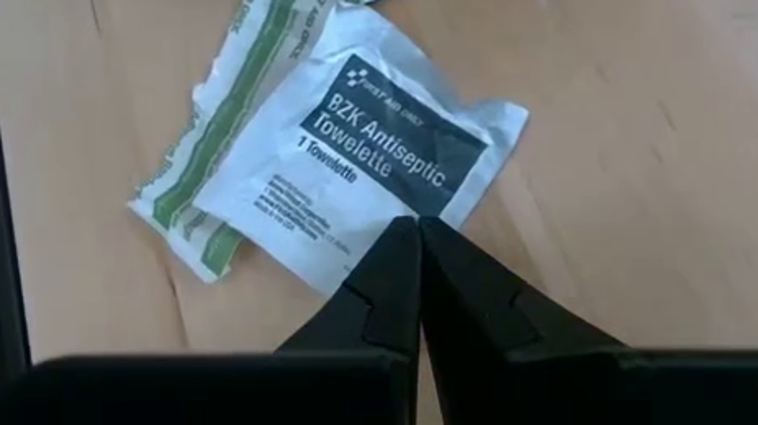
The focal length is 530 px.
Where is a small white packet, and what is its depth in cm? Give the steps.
Position in the image: (360, 151)
Edge pixels: (290, 267), (432, 63)
Apparent size = √((432 − 290)² + (267 − 63)²) = 249 px
Real size ≈ 4.8 cm
Distance from the camera = focal length × real size ÷ apparent size = 530 × 4.8 ÷ 249 = 10.2 cm
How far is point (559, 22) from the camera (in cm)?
9.8
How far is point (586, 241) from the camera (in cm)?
8.9
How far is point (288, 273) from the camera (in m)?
0.106
